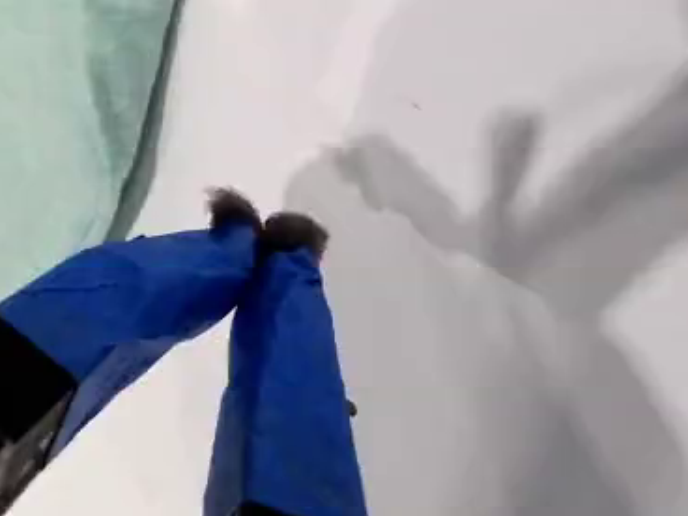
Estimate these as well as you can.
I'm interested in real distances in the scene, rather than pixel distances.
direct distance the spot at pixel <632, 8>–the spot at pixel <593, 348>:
4.9 cm
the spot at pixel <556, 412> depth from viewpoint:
15.2 cm
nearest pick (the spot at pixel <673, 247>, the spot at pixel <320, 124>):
The spot at pixel <673, 247>
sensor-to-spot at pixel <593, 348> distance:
14.6 cm
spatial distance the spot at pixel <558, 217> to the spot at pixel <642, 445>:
3.7 cm
